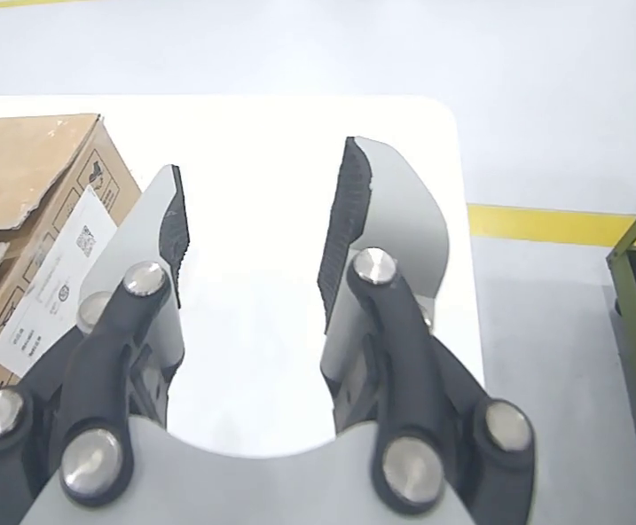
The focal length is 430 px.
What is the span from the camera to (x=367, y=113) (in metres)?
0.50

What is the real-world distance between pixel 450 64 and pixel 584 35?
0.56m

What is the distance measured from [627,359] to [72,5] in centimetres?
282.8

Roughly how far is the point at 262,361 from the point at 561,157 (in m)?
1.23

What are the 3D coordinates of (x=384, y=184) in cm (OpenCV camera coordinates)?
(1.5, -1.8, 10.1)

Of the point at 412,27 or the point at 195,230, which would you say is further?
the point at 412,27

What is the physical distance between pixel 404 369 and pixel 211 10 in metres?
2.29

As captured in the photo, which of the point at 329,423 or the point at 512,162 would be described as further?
the point at 512,162

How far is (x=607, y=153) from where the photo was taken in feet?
4.12

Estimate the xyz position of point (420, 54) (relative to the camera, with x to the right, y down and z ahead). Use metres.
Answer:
(0.404, -0.807, 1.579)

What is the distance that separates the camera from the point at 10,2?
210.3 centimetres

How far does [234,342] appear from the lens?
373mm

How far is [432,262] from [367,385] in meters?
0.03

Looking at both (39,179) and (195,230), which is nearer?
(39,179)

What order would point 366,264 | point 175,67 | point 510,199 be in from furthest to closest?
point 175,67, point 510,199, point 366,264

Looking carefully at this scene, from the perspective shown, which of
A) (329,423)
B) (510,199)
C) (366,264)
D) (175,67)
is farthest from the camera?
(175,67)

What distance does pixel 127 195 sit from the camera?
340 mm

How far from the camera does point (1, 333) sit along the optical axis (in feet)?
0.75

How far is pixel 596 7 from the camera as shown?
166.9cm

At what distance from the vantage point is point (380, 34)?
5.495 feet

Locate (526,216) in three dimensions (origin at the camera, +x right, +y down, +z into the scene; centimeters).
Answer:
(53.7, -12.1, 115.5)

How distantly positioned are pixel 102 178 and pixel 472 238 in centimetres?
100.0

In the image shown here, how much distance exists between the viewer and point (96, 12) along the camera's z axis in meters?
1.96
